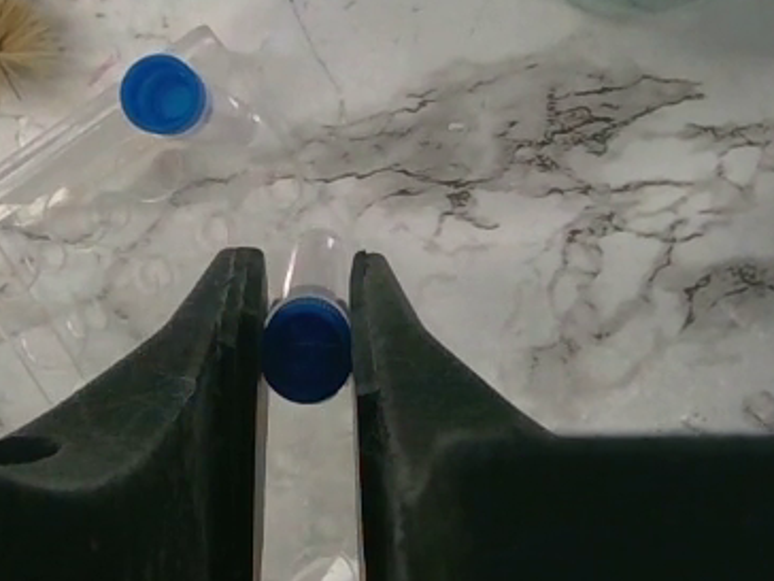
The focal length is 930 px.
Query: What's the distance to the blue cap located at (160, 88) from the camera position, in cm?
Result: Approximately 14.7 centimetres.
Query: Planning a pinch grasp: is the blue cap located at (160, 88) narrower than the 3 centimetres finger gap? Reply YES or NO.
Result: YES.
